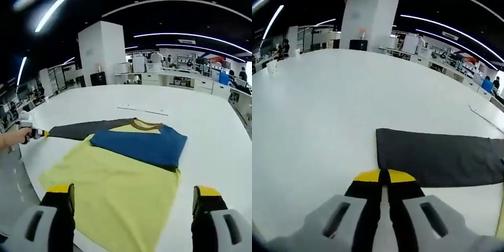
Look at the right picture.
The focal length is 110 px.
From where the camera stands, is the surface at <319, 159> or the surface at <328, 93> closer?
The surface at <319, 159>
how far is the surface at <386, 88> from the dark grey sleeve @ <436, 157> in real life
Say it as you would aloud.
Twenty-four centimetres
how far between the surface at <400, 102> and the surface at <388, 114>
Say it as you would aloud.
Seven centimetres
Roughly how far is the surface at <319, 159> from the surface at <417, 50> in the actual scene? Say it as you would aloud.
Two hundred thirty-eight centimetres
